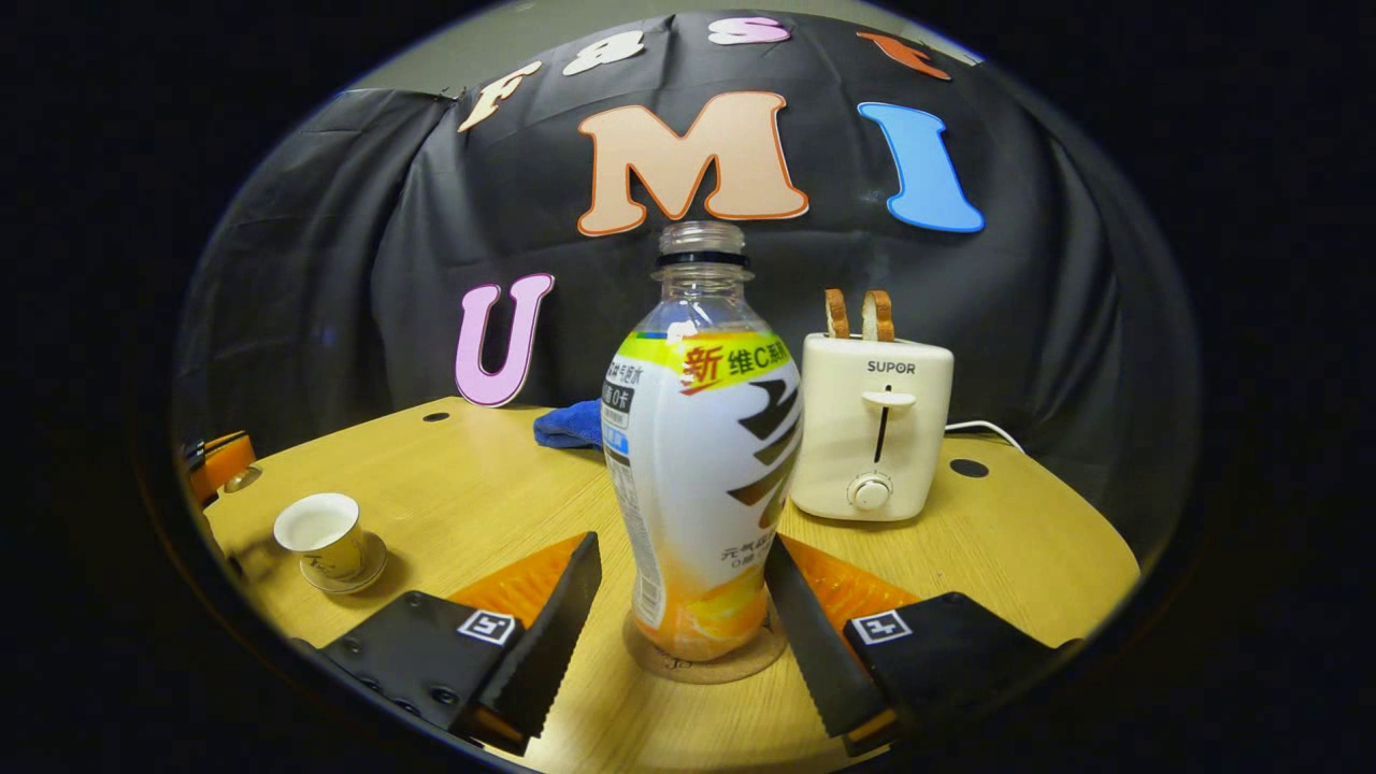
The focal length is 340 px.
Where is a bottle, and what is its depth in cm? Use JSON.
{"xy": [700, 388], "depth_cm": 8.3}
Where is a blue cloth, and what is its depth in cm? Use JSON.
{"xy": [571, 426], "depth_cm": 38.1}
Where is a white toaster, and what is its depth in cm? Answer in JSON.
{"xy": [876, 383], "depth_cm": 20.7}
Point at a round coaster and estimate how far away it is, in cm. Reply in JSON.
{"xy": [757, 648], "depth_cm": 12.5}
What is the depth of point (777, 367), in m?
0.090
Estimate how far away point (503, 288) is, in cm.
57.2
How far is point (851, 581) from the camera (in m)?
0.094
